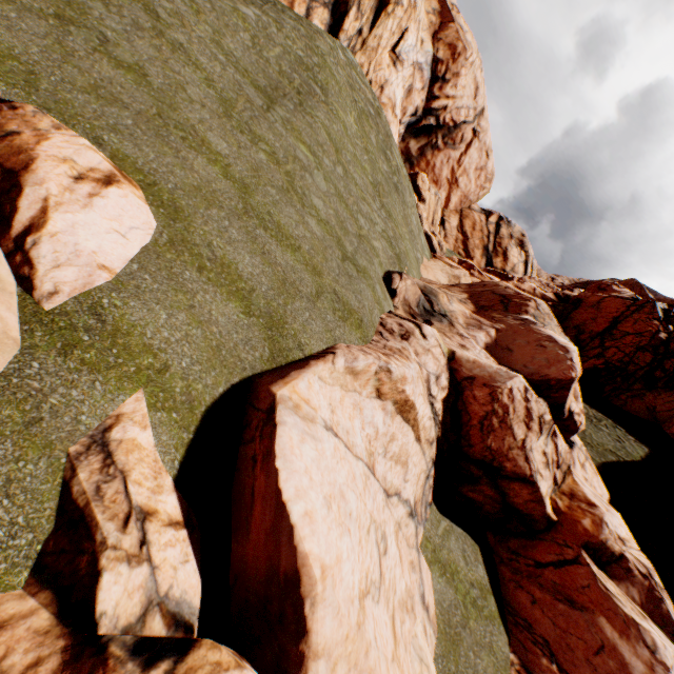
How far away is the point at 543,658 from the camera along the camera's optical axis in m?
9.68

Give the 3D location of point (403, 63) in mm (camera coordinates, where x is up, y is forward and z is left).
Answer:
(29118, 35906, -7125)

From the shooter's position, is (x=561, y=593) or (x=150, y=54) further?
(x=561, y=593)

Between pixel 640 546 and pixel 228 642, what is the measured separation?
19.8m

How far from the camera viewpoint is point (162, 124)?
8.56m

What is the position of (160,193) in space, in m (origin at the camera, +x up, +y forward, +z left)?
(3.12, 7.30, 3.82)

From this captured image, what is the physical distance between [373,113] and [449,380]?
22325mm

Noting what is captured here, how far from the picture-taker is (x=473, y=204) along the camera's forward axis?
5997 cm

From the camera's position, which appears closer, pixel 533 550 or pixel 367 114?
pixel 533 550

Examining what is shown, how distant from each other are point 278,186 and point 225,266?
5038mm

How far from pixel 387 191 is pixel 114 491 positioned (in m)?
22.1

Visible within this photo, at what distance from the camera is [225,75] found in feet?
40.9

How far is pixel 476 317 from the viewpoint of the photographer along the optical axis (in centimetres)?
1777

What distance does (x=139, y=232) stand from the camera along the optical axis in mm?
6352

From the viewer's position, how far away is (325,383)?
296 inches

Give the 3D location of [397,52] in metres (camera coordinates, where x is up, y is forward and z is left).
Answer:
(29.96, 35.44, -6.37)

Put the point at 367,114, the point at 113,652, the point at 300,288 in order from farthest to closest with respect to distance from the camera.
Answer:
the point at 367,114 → the point at 300,288 → the point at 113,652

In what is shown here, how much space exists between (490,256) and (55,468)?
204 feet

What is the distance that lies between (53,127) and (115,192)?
141 cm

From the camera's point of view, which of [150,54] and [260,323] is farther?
[150,54]

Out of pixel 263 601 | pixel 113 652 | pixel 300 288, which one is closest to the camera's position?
pixel 113 652

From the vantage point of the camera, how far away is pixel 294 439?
5.57 m

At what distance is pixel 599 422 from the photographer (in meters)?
24.1
